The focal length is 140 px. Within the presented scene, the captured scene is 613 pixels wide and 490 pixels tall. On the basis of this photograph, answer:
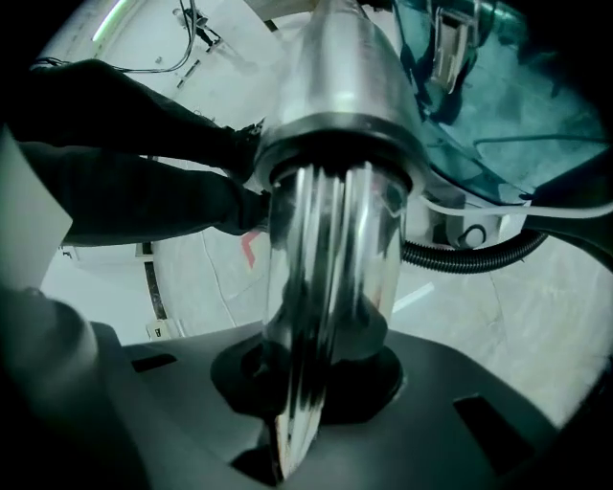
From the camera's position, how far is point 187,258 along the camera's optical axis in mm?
640

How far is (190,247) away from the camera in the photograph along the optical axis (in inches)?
24.45

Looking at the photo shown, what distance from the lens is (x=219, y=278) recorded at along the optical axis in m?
0.50

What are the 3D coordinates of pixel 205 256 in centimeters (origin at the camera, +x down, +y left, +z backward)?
(5.2, 43.6, -54.8)

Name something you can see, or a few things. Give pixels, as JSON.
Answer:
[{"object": "wand", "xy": [329, 239]}]

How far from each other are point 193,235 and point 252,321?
1.643 feet

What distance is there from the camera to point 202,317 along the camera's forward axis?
1.944ft

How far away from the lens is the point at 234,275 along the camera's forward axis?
463mm

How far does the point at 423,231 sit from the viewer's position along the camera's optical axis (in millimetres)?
241

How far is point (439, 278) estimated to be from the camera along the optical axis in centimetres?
22.7

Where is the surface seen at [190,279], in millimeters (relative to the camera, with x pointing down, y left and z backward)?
(185, 615, -633)

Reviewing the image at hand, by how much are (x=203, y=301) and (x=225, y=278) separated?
253mm

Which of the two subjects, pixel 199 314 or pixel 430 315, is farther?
pixel 199 314

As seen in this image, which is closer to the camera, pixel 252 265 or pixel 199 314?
pixel 252 265

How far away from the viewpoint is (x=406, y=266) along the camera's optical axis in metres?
0.26

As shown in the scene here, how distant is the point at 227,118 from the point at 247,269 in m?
0.73

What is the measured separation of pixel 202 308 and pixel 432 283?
868mm
